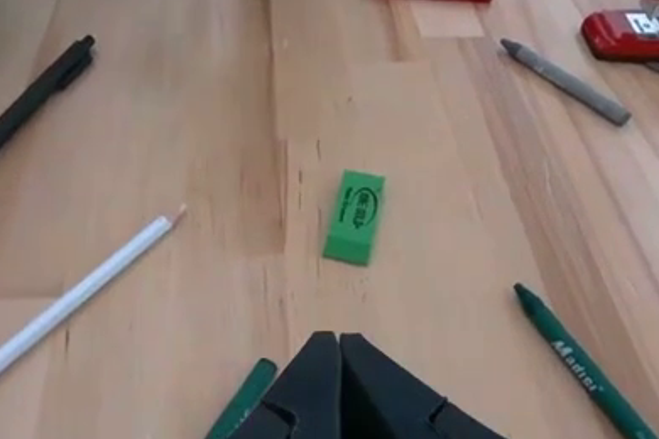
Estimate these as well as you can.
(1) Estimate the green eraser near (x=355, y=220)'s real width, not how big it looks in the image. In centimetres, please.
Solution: 1.9 centimetres
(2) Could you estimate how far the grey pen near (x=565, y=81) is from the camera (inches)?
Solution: 12.2 inches
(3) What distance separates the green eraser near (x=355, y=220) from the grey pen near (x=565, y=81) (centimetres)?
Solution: 16.6 centimetres
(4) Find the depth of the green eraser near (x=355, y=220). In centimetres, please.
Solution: 24.4 centimetres
